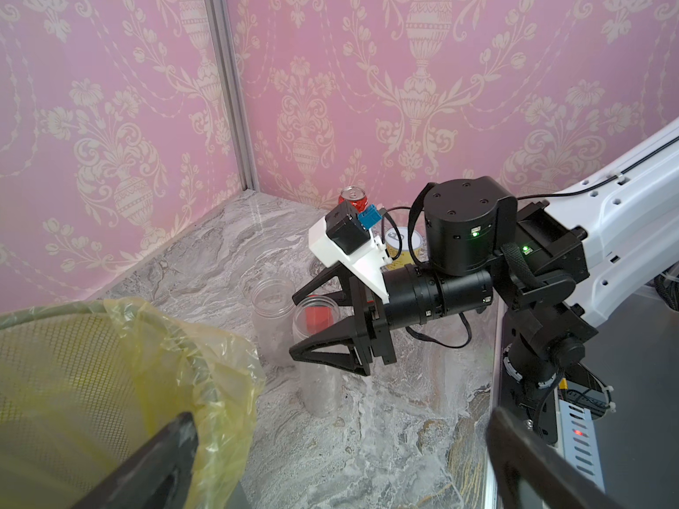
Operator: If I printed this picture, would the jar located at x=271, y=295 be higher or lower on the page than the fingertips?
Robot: Higher
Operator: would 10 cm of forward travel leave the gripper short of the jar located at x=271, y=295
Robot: Yep
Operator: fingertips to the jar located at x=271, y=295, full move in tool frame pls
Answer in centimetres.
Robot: Left: 10.0 cm, then down: 14.8 cm, then forward: 28.6 cm
